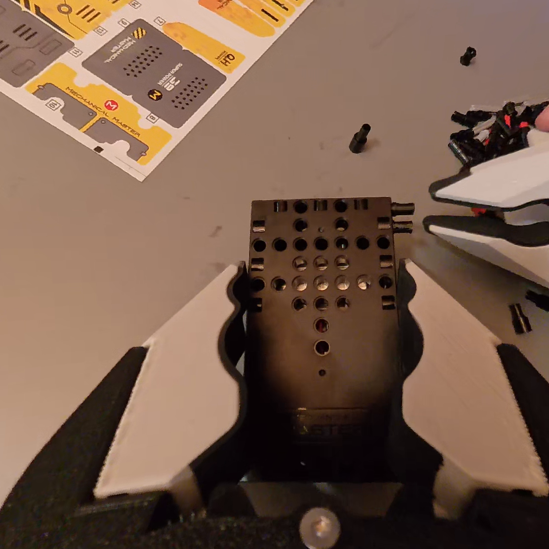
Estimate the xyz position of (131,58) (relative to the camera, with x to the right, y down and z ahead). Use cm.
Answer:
(-6.6, -10.2, 19.2)

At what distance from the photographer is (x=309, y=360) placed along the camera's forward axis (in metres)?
0.123

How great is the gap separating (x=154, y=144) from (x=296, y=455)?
0.487 ft

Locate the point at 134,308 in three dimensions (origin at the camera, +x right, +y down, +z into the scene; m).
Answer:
(-0.054, 0.015, 0.153)

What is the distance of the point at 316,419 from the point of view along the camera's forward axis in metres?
0.116

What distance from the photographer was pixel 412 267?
0.400 ft

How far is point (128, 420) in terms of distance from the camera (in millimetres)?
75

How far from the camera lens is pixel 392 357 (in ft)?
0.392

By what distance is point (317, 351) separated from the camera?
12.5cm

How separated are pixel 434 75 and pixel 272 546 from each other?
0.262 metres

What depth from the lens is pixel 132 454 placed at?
6.8 centimetres

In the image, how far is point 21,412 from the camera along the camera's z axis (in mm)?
135

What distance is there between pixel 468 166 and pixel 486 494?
0.194 metres

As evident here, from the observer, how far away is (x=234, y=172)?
0.180 m

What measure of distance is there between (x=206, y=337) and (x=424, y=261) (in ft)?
0.426

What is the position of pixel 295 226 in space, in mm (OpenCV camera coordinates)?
(10, -18, 145)
